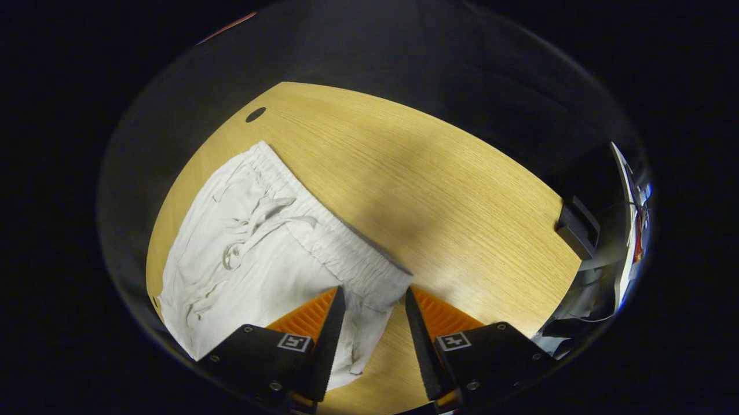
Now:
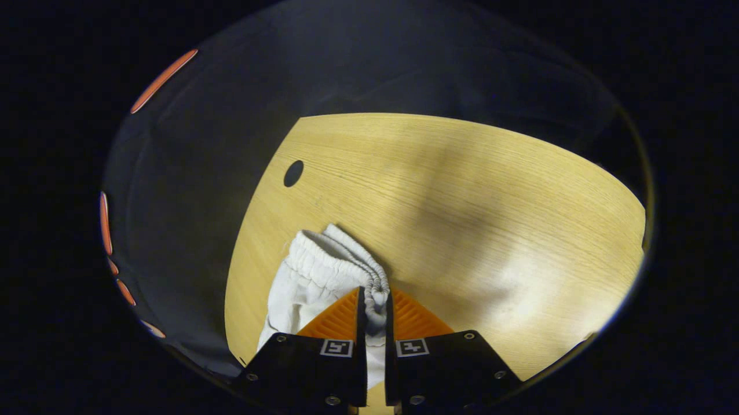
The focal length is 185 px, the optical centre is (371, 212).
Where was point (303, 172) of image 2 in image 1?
[262, 114]
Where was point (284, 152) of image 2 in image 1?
[256, 102]
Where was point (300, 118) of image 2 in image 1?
[281, 82]
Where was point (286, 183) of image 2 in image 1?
[247, 120]
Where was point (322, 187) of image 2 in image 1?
[268, 124]
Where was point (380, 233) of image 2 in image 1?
[287, 151]
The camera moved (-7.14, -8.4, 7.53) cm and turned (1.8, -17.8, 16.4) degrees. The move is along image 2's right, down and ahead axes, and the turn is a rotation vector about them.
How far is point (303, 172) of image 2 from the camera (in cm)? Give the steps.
In image 1: (262, 114)
Lens distortion: too large to triangulate
Estimated depth ~ 27.9 cm
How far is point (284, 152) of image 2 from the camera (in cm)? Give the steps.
In image 1: (256, 102)
Lens distortion: too large to triangulate
Estimated depth ~ 34.4 cm
